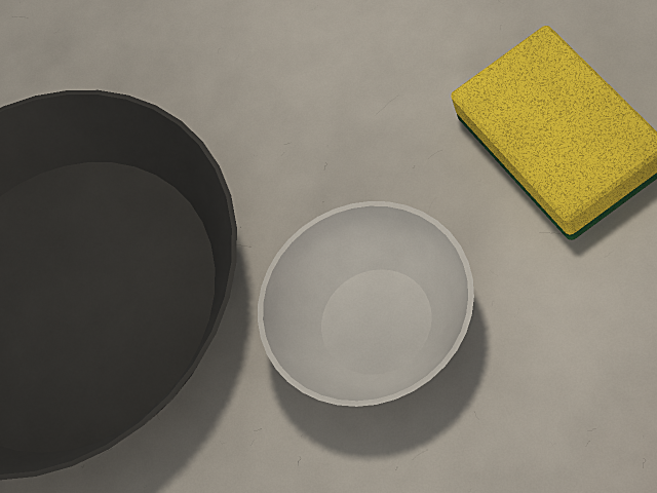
### Measure the straight-line distance from the bowl at x=365, y=303 to pixel x=586, y=203. Answer in centimeters.
It comes to 13.1 cm.

### please estimate depth for the pan at x=48, y=283
Answer in centimeters.
Around 78.4 cm.

### the depth at the sponge at x=561, y=131, in centimeters?
Roughly 71.4 cm from the viewpoint.

### How far away from the viewer does the bowl at x=365, y=303 sit, in centimeters?
Estimated at 72.5 cm.

### How far off is pixel x=477, y=383 from whoever took this picture, in centimeters?
Its depth is about 69.3 cm.

